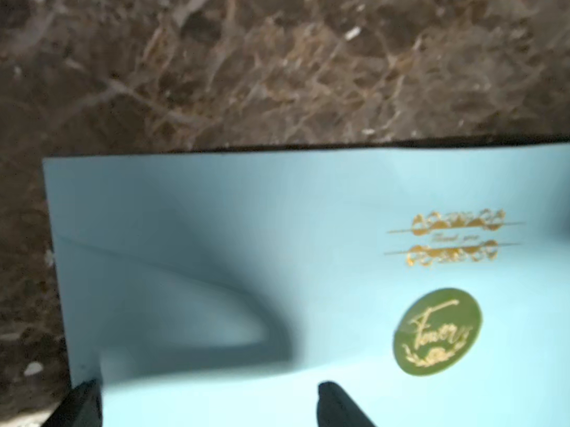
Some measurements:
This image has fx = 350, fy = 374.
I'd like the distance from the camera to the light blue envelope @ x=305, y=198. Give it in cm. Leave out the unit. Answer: 9.4
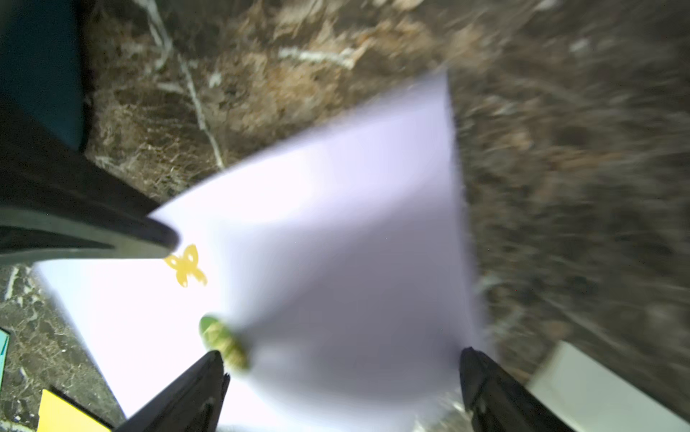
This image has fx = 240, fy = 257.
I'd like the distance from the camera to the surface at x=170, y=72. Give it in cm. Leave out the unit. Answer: 14.6
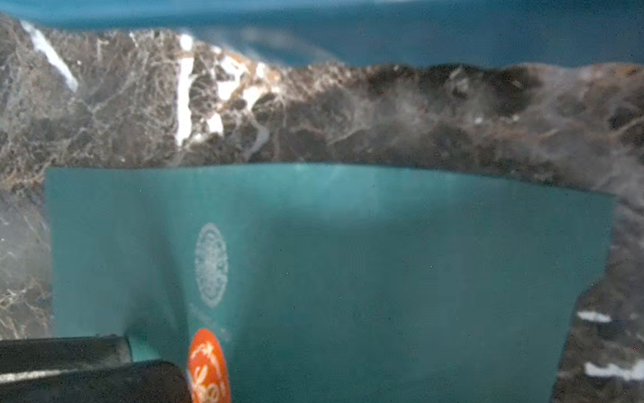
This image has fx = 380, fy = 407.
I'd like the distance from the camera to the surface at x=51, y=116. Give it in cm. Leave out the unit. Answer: 16.7
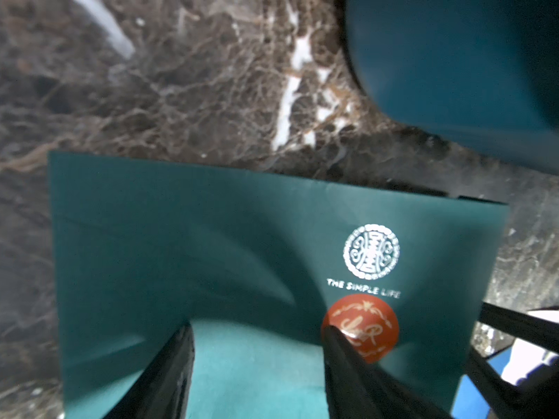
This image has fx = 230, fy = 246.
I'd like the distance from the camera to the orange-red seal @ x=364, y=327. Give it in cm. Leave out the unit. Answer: 10.3
